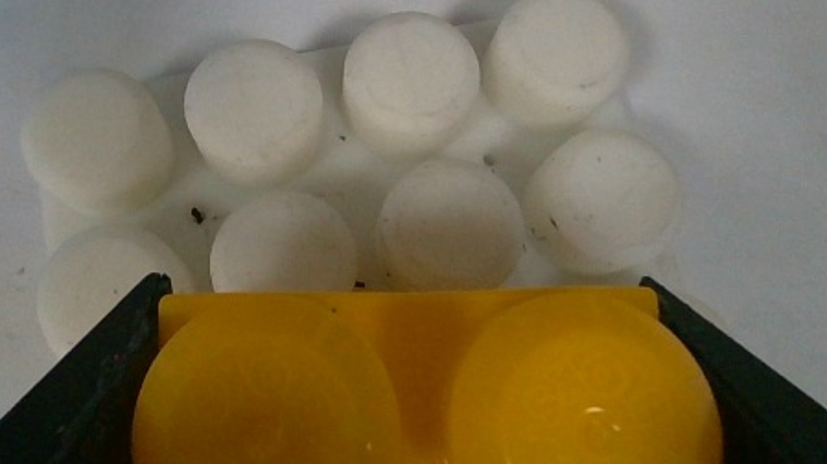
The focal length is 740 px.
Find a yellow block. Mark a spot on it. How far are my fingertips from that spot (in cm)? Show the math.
Where the fingertips would meet: pixel (400, 304), depth ≈ 10.2 cm
Yellow block: pixel (538, 426), depth ≈ 6.9 cm
Forward = object depth - fingertip depth = 6.9 - 10.2 = -3.3 cm
Right of the fingertips ≈ 1.0 cm
Down from the fingertips ≈ 0.6 cm
Straight-line distance = sqrt(forward^2 + right^2 + down^2) = sqrt((-3.3)^2 + 1.0^2 + 0.6^2) = 3.5 cm
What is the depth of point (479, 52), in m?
0.162
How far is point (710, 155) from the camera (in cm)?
16.2
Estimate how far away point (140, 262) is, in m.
0.128
